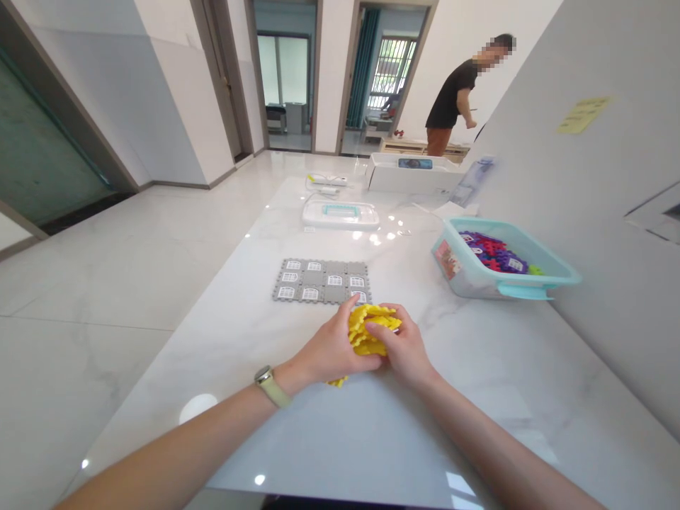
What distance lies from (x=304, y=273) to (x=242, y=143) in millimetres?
3739

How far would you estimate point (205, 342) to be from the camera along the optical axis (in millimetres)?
333

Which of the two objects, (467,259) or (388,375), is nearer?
(388,375)

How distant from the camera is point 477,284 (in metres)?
0.433

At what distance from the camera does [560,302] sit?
476 mm

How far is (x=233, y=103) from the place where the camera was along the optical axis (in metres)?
2.650

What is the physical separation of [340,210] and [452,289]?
17.43 inches

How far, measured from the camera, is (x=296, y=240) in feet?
1.904

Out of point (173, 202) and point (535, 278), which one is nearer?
point (535, 278)

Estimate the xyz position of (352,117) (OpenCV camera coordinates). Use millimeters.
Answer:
(279, -4352, 5257)

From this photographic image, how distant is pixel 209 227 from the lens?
1683mm

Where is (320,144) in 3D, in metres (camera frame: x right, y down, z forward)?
(-0.340, -2.492, 3.707)

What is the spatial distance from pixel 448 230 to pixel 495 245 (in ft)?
0.407

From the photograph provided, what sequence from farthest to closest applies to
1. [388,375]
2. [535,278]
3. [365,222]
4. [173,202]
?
[173,202], [365,222], [535,278], [388,375]

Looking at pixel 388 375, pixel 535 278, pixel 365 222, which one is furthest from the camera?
pixel 365 222

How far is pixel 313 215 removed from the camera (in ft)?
2.237

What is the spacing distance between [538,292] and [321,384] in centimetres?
42.1

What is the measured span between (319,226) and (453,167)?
0.774 metres

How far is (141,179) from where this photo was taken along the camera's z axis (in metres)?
2.175

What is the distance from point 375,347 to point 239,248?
42.1cm

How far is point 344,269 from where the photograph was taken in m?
0.500

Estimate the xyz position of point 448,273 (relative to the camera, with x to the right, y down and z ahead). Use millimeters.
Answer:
(241, 53, 506)
